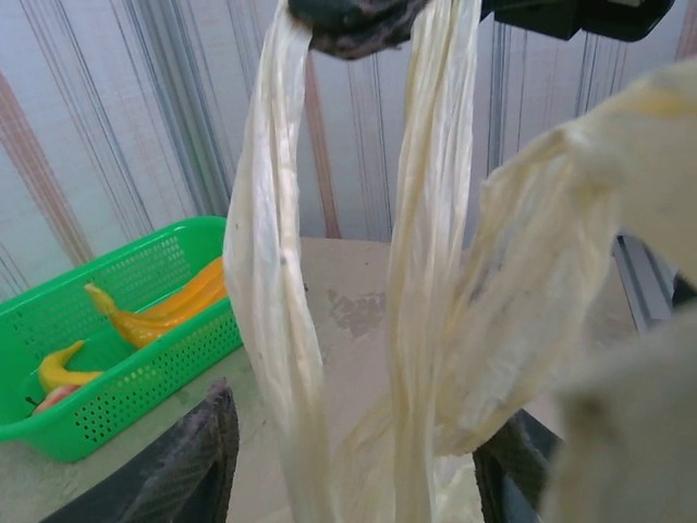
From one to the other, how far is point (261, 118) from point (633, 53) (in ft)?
2.11

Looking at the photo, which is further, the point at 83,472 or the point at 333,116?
the point at 333,116

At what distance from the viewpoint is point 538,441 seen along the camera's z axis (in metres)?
0.06

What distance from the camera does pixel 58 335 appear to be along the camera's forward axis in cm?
57.3

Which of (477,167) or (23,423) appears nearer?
(23,423)

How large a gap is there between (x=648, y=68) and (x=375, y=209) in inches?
17.38

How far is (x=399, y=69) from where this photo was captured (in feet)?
2.11

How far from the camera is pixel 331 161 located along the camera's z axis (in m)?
0.76

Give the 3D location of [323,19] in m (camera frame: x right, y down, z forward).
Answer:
(-0.004, -0.042, 0.074)

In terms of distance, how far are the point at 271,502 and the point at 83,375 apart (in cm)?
27.6

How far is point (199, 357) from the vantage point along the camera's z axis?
499mm

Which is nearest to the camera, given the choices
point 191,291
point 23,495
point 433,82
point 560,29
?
point 433,82

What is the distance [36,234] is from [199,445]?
0.65m

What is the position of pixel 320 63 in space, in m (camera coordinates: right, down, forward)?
(-0.038, -0.313, 0.680)

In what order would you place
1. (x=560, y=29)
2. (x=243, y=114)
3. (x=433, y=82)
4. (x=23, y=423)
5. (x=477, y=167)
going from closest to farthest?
(x=433, y=82) < (x=560, y=29) < (x=23, y=423) < (x=477, y=167) < (x=243, y=114)

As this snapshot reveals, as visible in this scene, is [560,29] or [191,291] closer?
[560,29]

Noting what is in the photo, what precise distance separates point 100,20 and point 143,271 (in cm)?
39.0

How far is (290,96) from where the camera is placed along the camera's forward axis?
79mm

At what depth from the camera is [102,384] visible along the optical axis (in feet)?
1.29

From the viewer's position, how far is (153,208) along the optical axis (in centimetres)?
76.5

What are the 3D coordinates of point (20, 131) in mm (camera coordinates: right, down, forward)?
(-425, -167, 551)

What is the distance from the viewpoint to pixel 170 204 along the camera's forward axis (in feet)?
2.63
